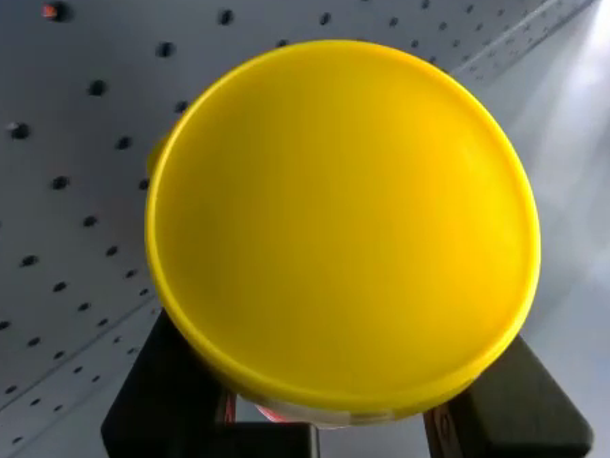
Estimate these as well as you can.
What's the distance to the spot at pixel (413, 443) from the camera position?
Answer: 255 mm
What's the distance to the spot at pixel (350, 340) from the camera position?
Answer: 66 mm
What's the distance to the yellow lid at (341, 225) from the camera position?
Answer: 73 mm
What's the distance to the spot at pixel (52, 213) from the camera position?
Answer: 183 mm
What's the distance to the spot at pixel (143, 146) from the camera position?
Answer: 193 mm
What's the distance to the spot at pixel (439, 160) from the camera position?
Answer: 78 mm
